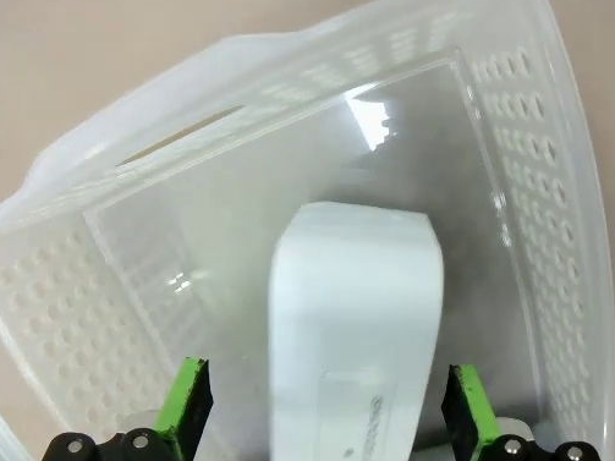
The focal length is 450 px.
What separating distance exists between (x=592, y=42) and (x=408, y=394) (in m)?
0.145

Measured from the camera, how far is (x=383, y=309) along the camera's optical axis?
0.119 m

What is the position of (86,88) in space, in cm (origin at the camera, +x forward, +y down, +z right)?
(19.5, -7.1, -10.9)

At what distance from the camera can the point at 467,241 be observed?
172mm

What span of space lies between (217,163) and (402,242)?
10.0 centimetres

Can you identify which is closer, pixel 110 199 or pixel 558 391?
pixel 558 391

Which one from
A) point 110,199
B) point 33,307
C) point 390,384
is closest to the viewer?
point 390,384

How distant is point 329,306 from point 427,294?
27 millimetres

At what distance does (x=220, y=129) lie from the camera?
0.168 metres

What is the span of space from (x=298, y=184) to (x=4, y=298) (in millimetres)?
131

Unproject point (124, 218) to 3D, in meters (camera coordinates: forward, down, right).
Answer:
(0.210, -0.006, -0.091)

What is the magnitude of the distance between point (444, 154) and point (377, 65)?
0.045 m

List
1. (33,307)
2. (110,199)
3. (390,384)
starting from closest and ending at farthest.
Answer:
1. (390,384)
2. (33,307)
3. (110,199)

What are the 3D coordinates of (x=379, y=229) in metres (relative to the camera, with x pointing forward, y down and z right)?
(0.130, 0.000, 0.021)

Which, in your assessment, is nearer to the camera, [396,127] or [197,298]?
[396,127]

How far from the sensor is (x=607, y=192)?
0.496 ft

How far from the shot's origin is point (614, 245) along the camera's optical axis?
15.6 cm

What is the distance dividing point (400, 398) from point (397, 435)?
17 millimetres

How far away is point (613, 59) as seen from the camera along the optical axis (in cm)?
13.5

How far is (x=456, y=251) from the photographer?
17.4 centimetres

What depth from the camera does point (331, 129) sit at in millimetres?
173

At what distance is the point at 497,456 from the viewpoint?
8.3cm

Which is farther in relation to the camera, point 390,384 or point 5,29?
point 5,29
